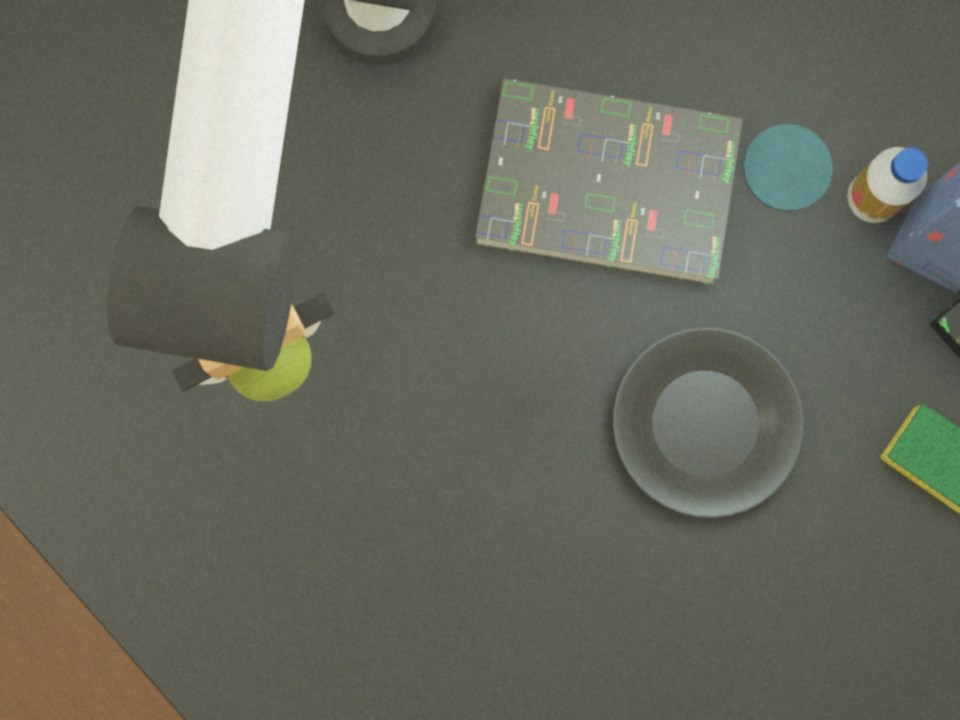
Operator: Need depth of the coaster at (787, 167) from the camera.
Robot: 1.41 m, roughly.
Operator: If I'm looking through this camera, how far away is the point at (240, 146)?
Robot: The point at (240, 146) sits about 0.82 m away.
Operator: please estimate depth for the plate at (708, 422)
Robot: Around 1.38 m.
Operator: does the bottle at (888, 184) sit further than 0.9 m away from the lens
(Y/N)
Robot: Y.
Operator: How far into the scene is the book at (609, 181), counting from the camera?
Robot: I'd estimate 1.38 m.
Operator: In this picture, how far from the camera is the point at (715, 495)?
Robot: Estimated at 1.36 m.
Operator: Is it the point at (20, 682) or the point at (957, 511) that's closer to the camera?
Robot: The point at (957, 511) is nearer the lens.
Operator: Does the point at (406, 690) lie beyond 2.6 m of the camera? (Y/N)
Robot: N.
